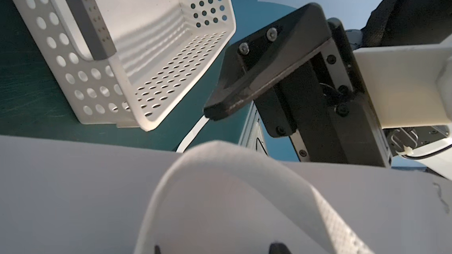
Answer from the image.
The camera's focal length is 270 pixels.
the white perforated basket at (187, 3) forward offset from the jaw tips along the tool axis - 38.3 cm
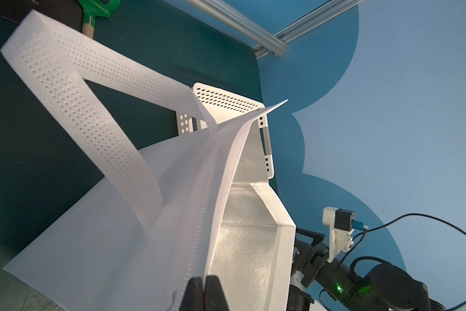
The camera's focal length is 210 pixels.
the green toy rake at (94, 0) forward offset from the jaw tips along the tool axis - 37.8 cm
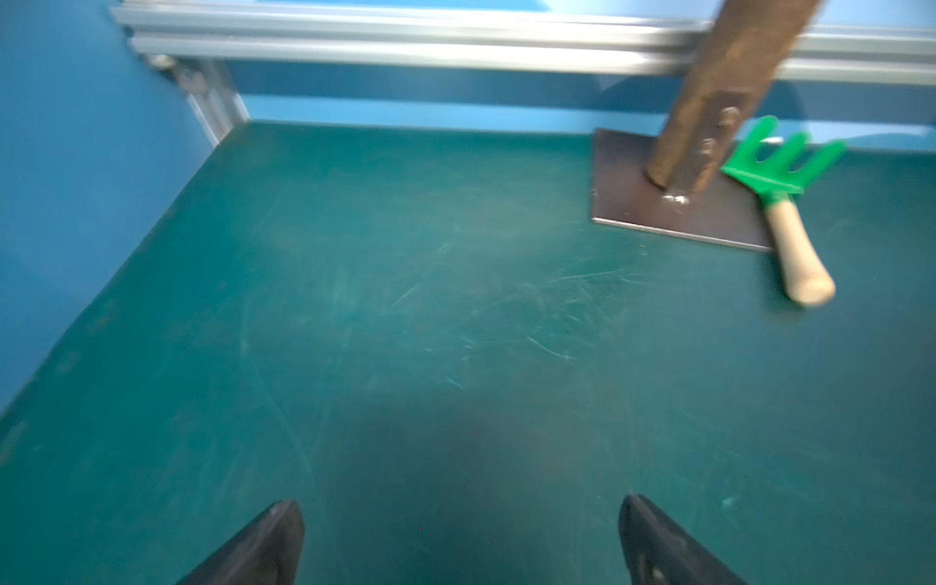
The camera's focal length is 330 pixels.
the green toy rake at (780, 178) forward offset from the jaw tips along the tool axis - 22.7 cm
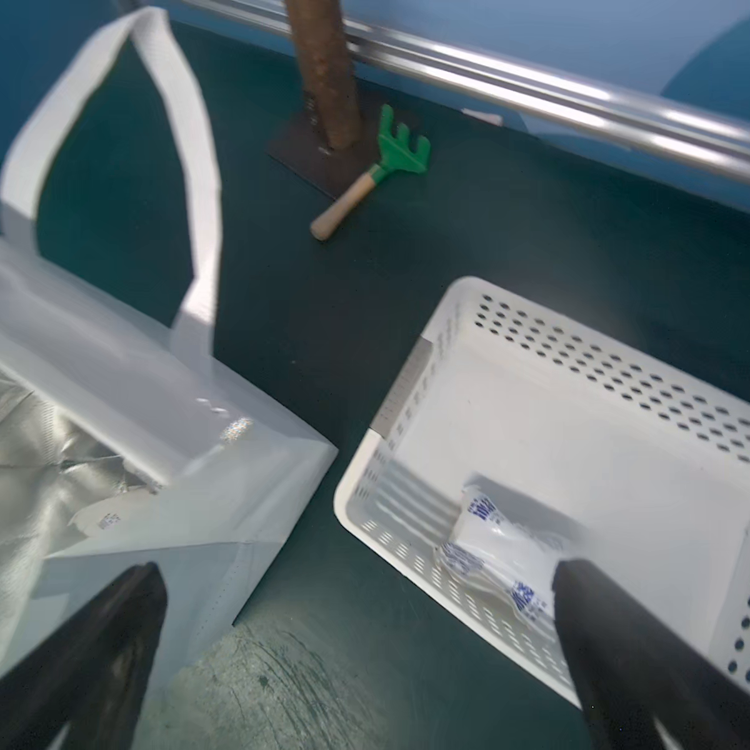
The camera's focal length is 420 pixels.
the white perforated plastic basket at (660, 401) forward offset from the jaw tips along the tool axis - 23.5 cm
